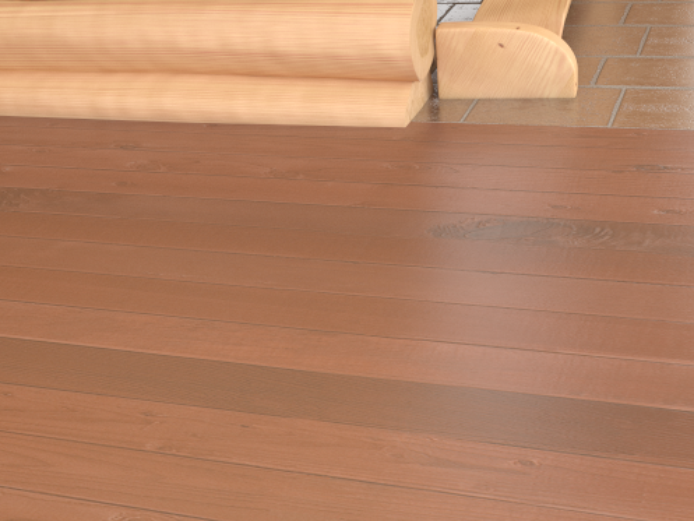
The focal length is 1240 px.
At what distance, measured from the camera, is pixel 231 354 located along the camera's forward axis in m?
3.08

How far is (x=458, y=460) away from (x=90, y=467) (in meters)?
0.80

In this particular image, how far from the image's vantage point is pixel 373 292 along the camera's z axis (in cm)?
331

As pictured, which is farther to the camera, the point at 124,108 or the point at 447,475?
the point at 124,108

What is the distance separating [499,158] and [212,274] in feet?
3.73

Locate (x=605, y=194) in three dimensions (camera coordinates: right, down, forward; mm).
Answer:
(777, -198, 3773)

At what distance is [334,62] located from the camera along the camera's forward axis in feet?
14.7

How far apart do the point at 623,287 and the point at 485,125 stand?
4.32ft

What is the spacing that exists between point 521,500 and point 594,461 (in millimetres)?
199

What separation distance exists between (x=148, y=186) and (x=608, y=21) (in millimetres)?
2360

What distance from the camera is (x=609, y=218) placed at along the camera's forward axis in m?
3.62

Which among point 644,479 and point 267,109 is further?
point 267,109

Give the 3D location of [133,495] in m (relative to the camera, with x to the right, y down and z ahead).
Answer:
(-0.45, 0.49, 2.57)

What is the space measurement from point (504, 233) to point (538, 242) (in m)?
0.11

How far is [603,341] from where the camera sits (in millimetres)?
2993

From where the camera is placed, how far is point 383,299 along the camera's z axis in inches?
129

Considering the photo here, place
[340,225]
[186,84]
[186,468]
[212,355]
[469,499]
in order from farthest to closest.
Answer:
[186,84] > [340,225] > [212,355] > [186,468] > [469,499]

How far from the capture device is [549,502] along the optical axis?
245 cm

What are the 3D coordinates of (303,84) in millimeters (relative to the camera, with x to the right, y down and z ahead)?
(-161, -653, 4592)

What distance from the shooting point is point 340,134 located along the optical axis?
14.6ft

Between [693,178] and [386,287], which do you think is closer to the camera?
[386,287]

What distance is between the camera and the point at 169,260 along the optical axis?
11.8 feet

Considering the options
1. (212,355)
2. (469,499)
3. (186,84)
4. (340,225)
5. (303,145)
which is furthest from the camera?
(186,84)
